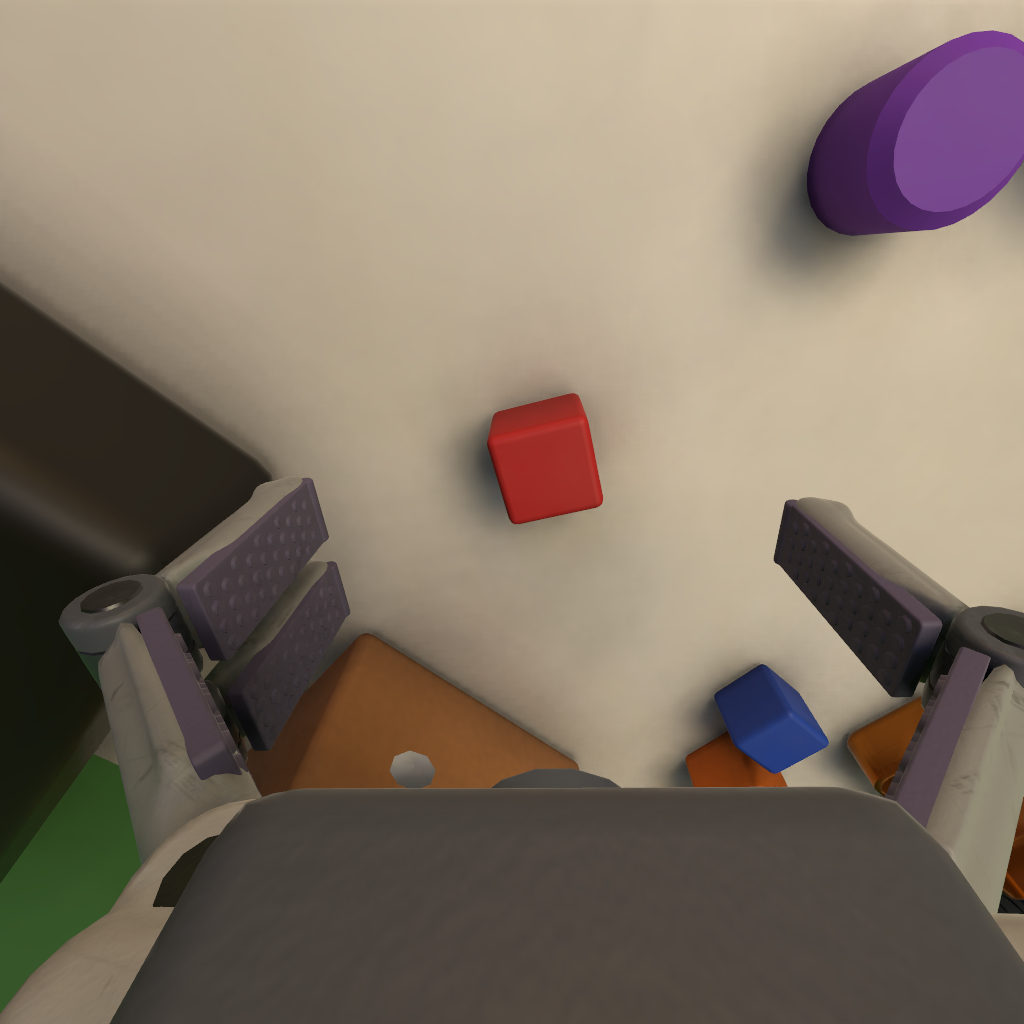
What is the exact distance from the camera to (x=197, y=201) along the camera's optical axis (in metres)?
0.158

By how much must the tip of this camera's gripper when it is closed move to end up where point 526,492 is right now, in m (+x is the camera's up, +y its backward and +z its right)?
(0.014, -0.033, -0.005)

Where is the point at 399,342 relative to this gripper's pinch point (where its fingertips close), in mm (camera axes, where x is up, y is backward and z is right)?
(69, -44, -51)

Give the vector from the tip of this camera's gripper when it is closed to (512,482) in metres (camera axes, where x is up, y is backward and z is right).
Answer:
(0.017, -0.031, -0.010)

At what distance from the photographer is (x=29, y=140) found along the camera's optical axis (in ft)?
0.498

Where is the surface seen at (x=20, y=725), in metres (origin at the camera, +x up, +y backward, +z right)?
(-0.070, -0.159, -0.162)

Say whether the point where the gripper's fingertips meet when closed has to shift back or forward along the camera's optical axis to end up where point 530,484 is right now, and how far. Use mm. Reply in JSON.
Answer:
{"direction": "forward", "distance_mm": 31}

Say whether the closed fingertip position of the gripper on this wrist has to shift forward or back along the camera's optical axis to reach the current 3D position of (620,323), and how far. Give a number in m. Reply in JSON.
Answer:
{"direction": "forward", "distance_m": 0.039}

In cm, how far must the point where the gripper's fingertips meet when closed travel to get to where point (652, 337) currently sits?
9.0

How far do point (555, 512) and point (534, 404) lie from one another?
4.2 cm

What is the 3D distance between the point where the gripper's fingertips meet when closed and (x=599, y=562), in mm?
91

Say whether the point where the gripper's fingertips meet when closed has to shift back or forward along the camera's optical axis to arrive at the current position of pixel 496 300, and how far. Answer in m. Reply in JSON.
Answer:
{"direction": "forward", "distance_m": 0.037}

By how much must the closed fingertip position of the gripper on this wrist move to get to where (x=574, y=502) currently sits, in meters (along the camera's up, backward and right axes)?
(0.011, -0.034, 0.012)

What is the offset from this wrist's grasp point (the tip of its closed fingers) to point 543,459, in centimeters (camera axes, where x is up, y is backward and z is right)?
(2.5, -2.7, 0.0)

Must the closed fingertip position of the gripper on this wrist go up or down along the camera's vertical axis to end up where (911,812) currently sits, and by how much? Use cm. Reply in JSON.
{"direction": "down", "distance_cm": 2.7}

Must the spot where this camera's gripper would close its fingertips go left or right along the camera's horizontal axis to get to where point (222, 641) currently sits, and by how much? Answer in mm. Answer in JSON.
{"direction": "left", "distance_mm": 64}

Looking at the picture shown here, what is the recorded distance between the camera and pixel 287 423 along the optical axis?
19.2 cm

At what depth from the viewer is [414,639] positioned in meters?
0.242

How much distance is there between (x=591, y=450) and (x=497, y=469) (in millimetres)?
32

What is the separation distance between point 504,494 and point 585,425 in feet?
0.118
